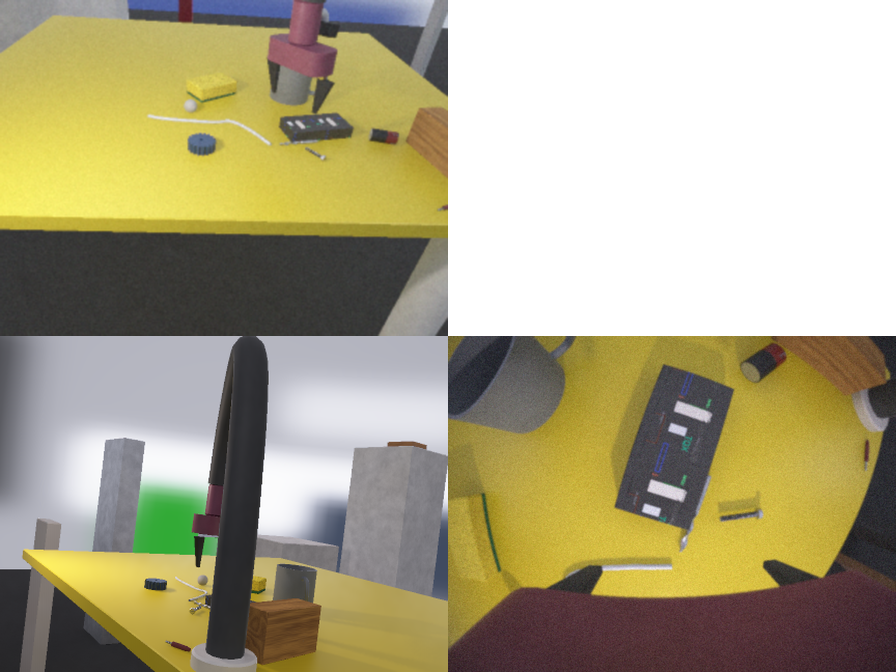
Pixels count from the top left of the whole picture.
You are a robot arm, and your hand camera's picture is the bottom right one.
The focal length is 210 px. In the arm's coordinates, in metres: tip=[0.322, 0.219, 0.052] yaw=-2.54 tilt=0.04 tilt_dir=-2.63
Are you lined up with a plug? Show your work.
Plug: at (866, 453)
Spot straight below the gripper: (674, 530)
Offset right in the picture: about 0.276 m
Offset up in the picture: about 0.092 m
Picture right, in the arm's axes = (cos(yaw), sin(yaw)) = (cos(-2.54), sin(-2.54)) = (-0.824, -0.566)
Picture up, in the arm's axes = (-sin(yaw), cos(yaw)) = (0.566, -0.824)
Move = offset right * picture right + offset up * picture up = 0.276 * (-0.824, -0.566) + 0.092 * (0.566, -0.824) = (-0.175, -0.232) m
New position = tip + move = (0.322, 0.219) + (-0.175, -0.232) = (0.147, -0.013) m
Length of the move = sqrt((-0.175)^2 + (-0.232)^2) = 0.291 m
Lined up (within 0.02 m)? 0.291 >= 0.02, so no
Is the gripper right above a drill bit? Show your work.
Drill bit: at (685, 538)
Spot straight below the gripper: (674, 530)
Offset right in the picture: about 0.011 m
Offset up in the picture: about -0.007 m
Picture right, in the arm's axes = (cos(yaw), sin(yaw)) = (cos(-2.54), sin(-2.54)) = (-0.824, -0.566)
Picture up, in the arm's axes = (-sin(yaw), cos(yaw)) = (0.566, -0.824)
Move = offset right * picture right + offset up * picture up = 0.011 * (-0.824, -0.566) + (-0.007) * (0.566, -0.824) = (-0.013, 0.000) m
New position = tip + move = (0.322, 0.219) + (-0.013, 0.000) = (0.309, 0.219) m
Length of the move = sqrt((-0.013)^2 + 0.000^2) = 0.013 m
Lined up (within 0.02 m)? 0.013 < 0.02, so yes
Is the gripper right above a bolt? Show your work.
Bolt: at (737, 516)
Spot straight below the gripper: (674, 530)
Offset right in the picture: about 0.060 m
Offset up in the picture: about 0.013 m
Picture right, in the arm's axes = (cos(yaw), sin(yaw)) = (cos(-2.54), sin(-2.54)) = (-0.824, -0.566)
Picture up, in the arm's axes = (-sin(yaw), cos(yaw)) = (0.566, -0.824)
Move = offset right * picture right + offset up * picture up = 0.060 * (-0.824, -0.566) + 0.013 * (0.566, -0.824) = (-0.042, -0.045) m
New position = tip + move = (0.322, 0.219) + (-0.042, -0.045) = (0.280, 0.174) m
Length of the move = sqrt((-0.042)^2 + (-0.045)^2) = 0.062 m
Lined up (within 0.02 m)? 0.062 >= 0.02, so no
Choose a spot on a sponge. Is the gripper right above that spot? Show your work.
Sponge: at (471, 537)
Spot straight below the gripper: (674, 530)
Offset right in the picture: about -0.224 m
Offset up in the picture: about -0.001 m
Picture right, in the arm's axes = (cos(yaw), sin(yaw)) = (cos(-2.54), sin(-2.54)) = (-0.824, -0.566)
Picture up, in the arm's axes = (-sin(yaw), cos(yaw)) = (0.566, -0.824)
Move = offset right * picture right + offset up * picture up = -0.224 * (-0.824, -0.566) + (-0.001) * (0.566, -0.824) = (0.184, 0.128) m
New position = tip + move = (0.322, 0.219) + (0.184, 0.128) = (0.506, 0.347) m
Length of the move = sqrt(0.184^2 + 0.128^2) = 0.224 m
Lined up (within 0.02 m)? 0.224 >= 0.02, so no
